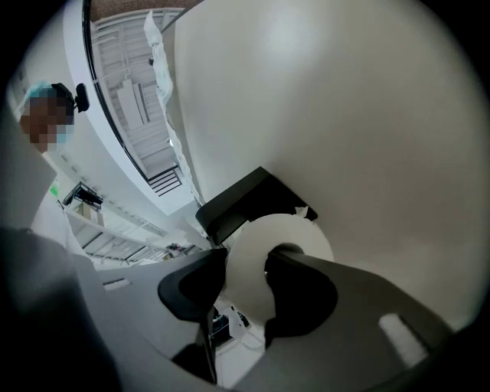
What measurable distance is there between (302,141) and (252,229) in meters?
0.091

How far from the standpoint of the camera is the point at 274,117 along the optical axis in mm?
102

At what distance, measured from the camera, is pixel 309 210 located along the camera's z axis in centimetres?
12.4

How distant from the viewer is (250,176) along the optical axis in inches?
5.38

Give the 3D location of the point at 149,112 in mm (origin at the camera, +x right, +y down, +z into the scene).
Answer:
(-3063, -2581, 2581)

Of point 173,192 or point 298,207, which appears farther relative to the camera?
point 173,192

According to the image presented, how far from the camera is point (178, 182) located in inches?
126.17

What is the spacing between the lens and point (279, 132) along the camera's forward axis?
10.8cm

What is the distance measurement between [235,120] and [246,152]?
0.048m

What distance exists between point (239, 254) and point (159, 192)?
12.480ft

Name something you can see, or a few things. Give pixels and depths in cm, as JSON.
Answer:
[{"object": "white toilet paper roll", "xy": [256, 257], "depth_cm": 8.9}, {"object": "holder", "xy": [246, 201], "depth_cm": 12.3}]

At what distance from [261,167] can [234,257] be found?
0.110 m

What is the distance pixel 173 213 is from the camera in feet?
8.386

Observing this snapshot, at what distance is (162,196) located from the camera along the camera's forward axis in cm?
269.4

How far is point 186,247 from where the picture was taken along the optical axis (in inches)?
123.08

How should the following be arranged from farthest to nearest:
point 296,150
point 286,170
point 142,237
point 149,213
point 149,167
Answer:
point 149,167 > point 142,237 > point 149,213 > point 286,170 > point 296,150

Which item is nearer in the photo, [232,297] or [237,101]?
[232,297]

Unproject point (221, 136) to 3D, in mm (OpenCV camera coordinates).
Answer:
(-43, -103, 196)
